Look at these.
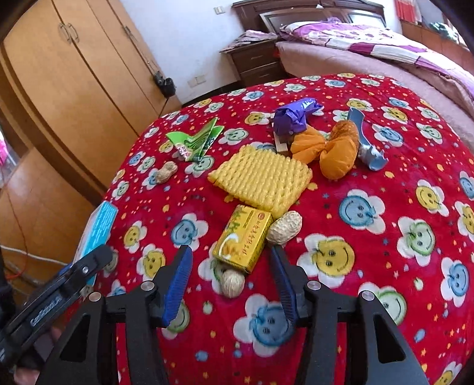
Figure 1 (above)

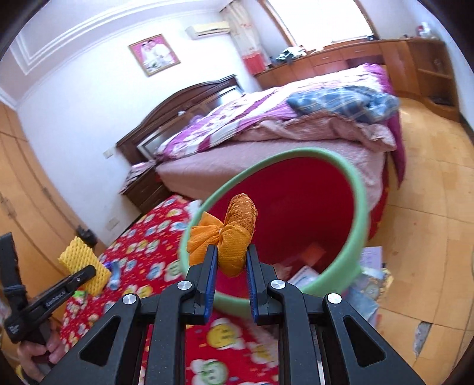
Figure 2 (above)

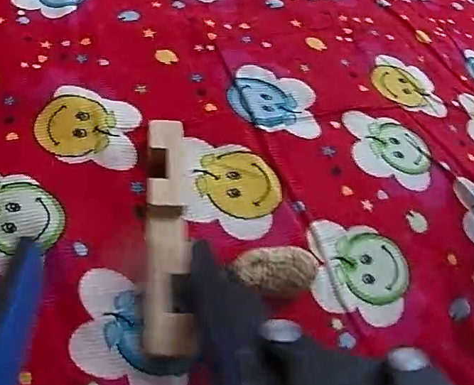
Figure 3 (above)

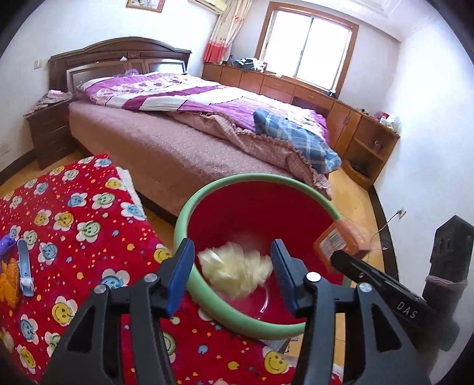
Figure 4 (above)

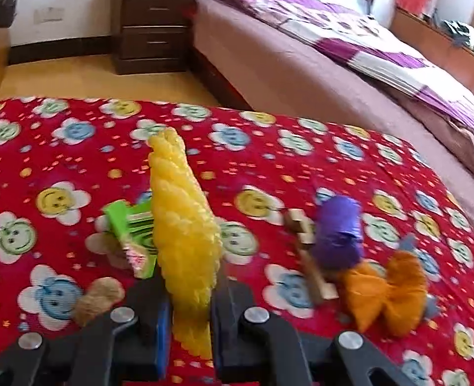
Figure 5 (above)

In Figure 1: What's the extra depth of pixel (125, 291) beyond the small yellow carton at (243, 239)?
Pixel (125, 291) sits deeper in the scene than the small yellow carton at (243, 239), by 0.8 inches.
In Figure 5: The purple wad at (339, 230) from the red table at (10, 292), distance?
Taking depth into account, the purple wad at (339, 230) and the red table at (10, 292) are 8.1 inches apart.
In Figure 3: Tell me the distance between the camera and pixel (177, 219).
The camera is separated from pixel (177, 219) by 4.9 inches.
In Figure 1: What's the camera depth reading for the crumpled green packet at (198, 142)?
From the lens, the crumpled green packet at (198, 142) is about 9.5 inches away.
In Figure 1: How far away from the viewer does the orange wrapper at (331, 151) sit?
The distance from the camera to the orange wrapper at (331, 151) comes out to 5.2 inches.
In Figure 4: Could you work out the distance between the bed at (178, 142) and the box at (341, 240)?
The bed at (178, 142) and the box at (341, 240) are 24.9 inches apart.
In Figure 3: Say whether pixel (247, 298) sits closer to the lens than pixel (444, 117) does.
Yes
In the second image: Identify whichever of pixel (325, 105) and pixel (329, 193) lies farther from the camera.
Of the two, pixel (325, 105) and pixel (329, 193), the farther is pixel (325, 105).
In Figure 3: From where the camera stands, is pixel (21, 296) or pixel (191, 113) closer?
Of the two, pixel (21, 296) and pixel (191, 113), the one nearest the camera is pixel (21, 296).
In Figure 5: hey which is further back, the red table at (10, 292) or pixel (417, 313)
Depth comparison of the red table at (10, 292) and pixel (417, 313): the farther is pixel (417, 313).
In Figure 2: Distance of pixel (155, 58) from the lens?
Pixel (155, 58) is at a depth of 69.6 inches.
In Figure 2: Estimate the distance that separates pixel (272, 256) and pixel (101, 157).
The actual distance between pixel (272, 256) and pixel (101, 157) is close to 84.6 inches.
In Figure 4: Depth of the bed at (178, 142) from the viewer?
In camera coordinates, the bed at (178, 142) has a depth of 25.3 inches.
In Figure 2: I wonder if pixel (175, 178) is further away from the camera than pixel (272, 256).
Yes
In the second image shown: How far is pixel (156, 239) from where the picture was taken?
Pixel (156, 239) sits 13.9 inches from the camera.
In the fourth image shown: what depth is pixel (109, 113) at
The distance from the camera to pixel (109, 113) is 31.3 inches.
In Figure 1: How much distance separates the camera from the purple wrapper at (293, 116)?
The purple wrapper at (293, 116) is at a depth of 6.3 inches.
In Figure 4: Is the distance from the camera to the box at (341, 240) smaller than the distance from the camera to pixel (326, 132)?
Yes
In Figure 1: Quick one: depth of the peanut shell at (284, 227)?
The peanut shell at (284, 227) is at a depth of 4.7 inches.
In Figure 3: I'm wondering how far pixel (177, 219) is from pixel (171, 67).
Straight-line distance, pixel (171, 67) to pixel (177, 219): 2.8 inches.
